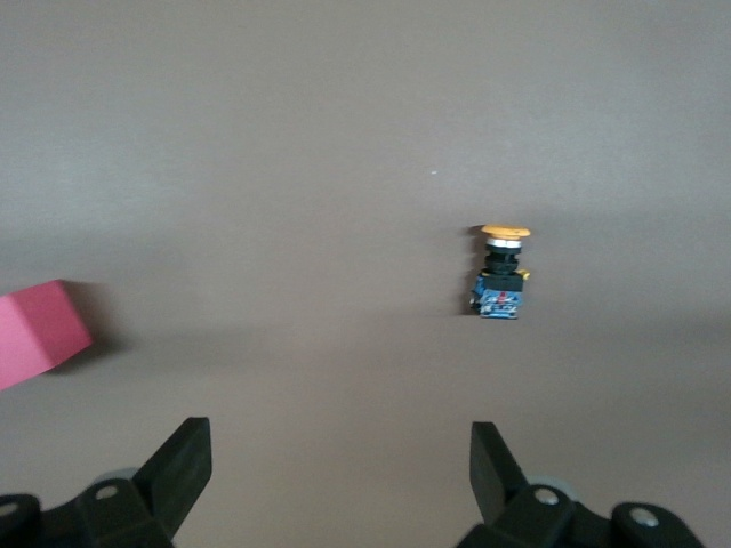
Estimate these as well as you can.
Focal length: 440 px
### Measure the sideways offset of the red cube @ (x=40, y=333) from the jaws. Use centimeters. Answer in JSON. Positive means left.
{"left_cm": 22.1}

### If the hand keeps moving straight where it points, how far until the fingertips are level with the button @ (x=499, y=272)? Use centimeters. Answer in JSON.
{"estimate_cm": 21.3}

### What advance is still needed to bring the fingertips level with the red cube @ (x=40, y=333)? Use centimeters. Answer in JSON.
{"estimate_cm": 14.5}

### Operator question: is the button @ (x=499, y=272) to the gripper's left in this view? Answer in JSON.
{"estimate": false}

